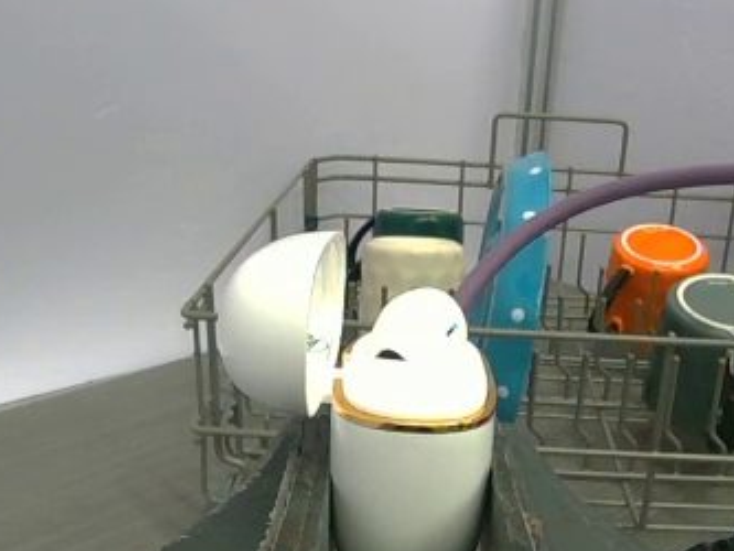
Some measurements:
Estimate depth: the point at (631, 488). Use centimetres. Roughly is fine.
57
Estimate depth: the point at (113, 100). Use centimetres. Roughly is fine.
73
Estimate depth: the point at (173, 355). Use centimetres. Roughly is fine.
82
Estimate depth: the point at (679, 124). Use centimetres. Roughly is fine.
88
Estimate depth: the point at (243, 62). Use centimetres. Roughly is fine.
79
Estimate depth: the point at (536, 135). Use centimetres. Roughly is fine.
102
